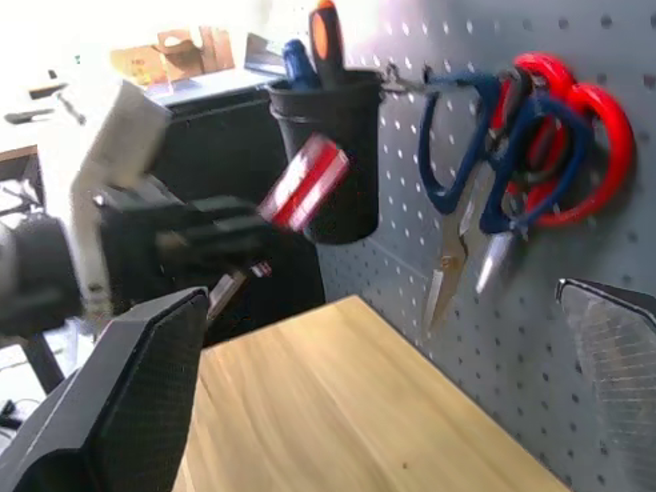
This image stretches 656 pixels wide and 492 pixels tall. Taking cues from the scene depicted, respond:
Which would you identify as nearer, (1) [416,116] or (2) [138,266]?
(2) [138,266]

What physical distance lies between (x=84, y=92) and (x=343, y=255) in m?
0.46

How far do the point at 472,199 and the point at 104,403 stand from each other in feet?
0.95

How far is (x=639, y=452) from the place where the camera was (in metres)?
0.08

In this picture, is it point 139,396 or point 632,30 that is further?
point 632,30

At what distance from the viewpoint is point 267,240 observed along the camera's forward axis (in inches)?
11.30

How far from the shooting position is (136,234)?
0.805 ft

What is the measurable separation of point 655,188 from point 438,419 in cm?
27.1

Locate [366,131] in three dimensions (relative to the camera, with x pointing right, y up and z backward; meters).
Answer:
(0.026, 0.077, -0.355)

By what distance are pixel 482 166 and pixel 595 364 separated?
0.22 meters

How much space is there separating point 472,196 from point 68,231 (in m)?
0.23

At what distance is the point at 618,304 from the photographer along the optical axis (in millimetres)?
85

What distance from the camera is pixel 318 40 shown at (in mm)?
373

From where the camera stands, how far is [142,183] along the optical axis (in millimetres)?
252

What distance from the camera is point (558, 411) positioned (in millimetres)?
343

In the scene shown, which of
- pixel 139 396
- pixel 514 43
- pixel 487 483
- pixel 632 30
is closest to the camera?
pixel 139 396

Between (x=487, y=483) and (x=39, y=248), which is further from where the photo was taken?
(x=487, y=483)

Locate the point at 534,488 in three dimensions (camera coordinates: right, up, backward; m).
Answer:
(0.144, -0.170, -0.360)

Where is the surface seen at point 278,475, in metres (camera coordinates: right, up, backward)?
(-0.039, -0.180, -0.408)

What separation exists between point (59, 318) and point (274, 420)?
281mm

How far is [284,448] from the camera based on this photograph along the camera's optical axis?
43.3cm

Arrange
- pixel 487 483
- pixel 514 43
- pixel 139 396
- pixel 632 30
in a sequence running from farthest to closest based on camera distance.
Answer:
pixel 487 483 > pixel 514 43 > pixel 632 30 > pixel 139 396

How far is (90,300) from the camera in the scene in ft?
0.75
